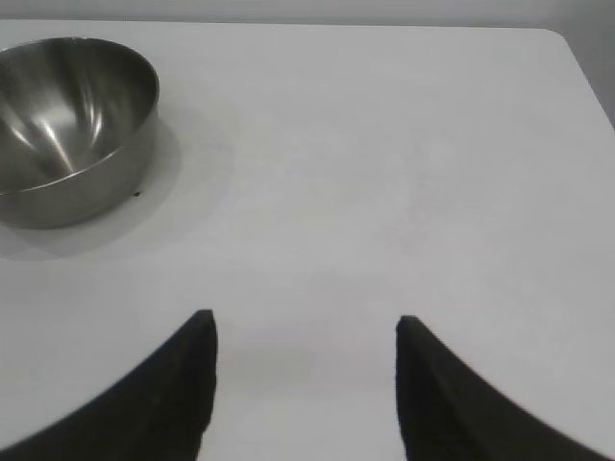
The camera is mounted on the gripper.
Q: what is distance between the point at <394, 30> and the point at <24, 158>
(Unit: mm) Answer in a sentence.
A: The direct distance between the point at <394, 30> and the point at <24, 158> works out to 453 millimetres.
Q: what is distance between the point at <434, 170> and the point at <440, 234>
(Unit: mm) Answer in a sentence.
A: The direct distance between the point at <434, 170> and the point at <440, 234> works out to 79 millimetres.
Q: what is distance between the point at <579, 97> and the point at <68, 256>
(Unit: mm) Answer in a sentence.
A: The direct distance between the point at <579, 97> and the point at <68, 256> works out to 536 millimetres.
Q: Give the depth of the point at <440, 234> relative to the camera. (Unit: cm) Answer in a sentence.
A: The point at <440, 234> has a depth from the camera of 42.4 centimetres.
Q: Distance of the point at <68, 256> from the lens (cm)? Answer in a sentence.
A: Measured from the camera, the point at <68, 256> is 41.4 centimetres away.
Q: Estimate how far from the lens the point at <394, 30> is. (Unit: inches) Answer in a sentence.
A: The range from the camera to the point at <394, 30> is 25.0 inches.
